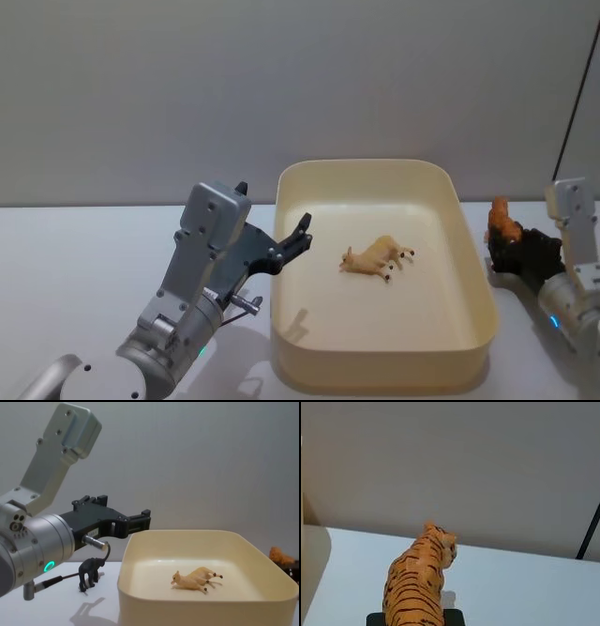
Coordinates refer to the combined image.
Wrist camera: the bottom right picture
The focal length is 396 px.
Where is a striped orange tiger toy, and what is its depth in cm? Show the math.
Position in the image: (416, 600)
Endpoints: (384, 613), (443, 616)
Apparent size = √((443 - 384)² + (616 - 613)²) = 59 px
True size ≈ 2.5 cm
Depth = focal length × true size / apparent size = 396 × 2.5 / 59 = 16.8 cm
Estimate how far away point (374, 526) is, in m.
0.298
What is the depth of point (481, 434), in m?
0.246
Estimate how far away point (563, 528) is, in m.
0.281
